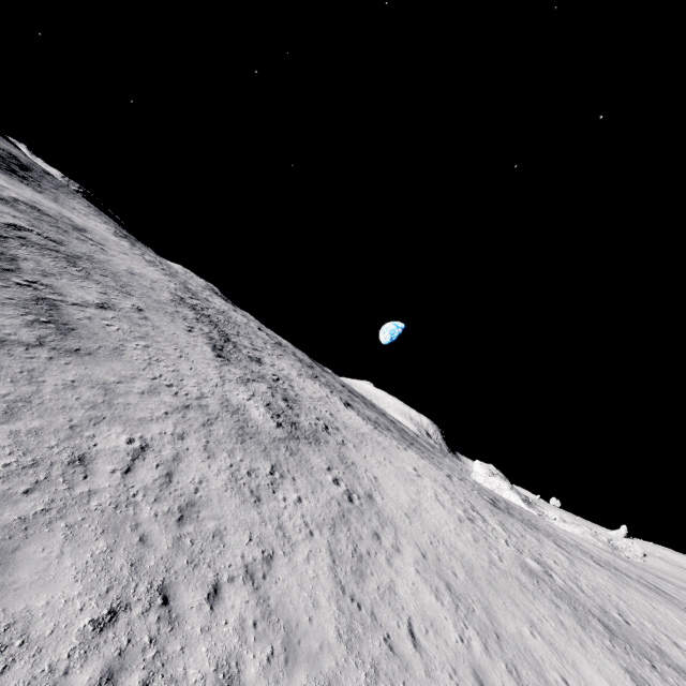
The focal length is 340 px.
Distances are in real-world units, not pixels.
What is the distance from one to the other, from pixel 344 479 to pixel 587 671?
36.0 ft

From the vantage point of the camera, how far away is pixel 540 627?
43.8 ft

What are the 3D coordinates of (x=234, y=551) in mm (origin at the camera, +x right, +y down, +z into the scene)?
(-2820, 5404, 8891)

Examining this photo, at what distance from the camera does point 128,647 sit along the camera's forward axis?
5.80 metres

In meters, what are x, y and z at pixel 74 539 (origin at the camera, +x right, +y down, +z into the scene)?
(-5.40, 3.95, 6.89)

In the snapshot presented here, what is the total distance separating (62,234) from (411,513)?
35.2 m

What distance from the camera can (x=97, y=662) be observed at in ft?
17.7

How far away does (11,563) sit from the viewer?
5.93m

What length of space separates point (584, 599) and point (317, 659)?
59.5ft

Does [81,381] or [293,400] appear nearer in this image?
[81,381]

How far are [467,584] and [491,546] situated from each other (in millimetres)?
6380

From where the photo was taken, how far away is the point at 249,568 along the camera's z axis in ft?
28.4

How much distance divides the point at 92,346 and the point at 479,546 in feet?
68.9

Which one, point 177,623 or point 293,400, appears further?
point 293,400

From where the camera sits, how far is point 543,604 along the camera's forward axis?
15.4 m

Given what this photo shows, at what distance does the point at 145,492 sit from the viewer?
354 inches

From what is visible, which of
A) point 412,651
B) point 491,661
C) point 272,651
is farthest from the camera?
point 491,661

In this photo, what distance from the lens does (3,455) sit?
7.66m

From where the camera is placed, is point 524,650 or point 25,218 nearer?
point 524,650

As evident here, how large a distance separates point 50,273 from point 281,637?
70.5 ft

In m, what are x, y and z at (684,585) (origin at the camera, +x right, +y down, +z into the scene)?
(45.78, 32.56, 46.00)

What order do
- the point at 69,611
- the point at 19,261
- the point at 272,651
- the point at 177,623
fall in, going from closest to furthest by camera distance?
the point at 69,611, the point at 177,623, the point at 272,651, the point at 19,261

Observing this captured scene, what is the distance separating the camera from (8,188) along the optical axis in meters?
35.9
